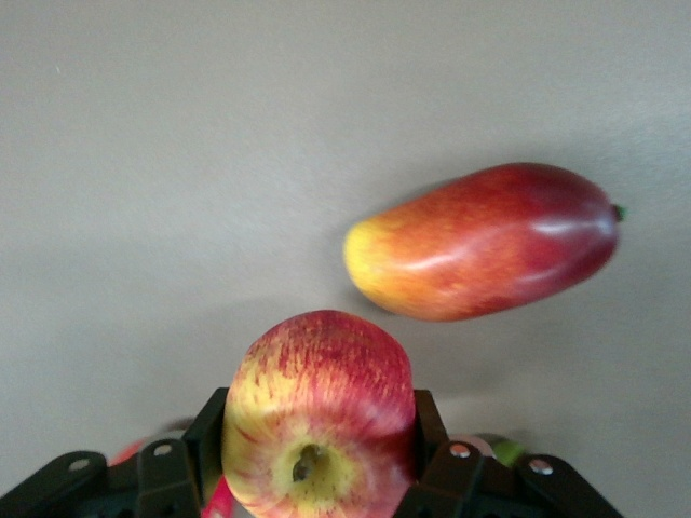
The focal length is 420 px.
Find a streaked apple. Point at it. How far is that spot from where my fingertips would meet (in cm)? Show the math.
Where the fingertips would meet: pixel (322, 421), depth ≈ 16.4 cm
Streaked apple: pixel (320, 416), depth ≈ 11.8 cm
Ahead = object depth - fingertip depth = 11.8 - 16.4 = -4.6 cm
Right of the fingertips ≈ 0.2 cm
Down from the fingertips ≈ -1.9 cm
Straight-line distance = √(ahead² + right² + down²) = √((-4.6)² + 0.2² + (-1.9)²) = 5.0 cm
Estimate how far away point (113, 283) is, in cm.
26.2
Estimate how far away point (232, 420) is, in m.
0.13
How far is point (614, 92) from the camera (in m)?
0.21
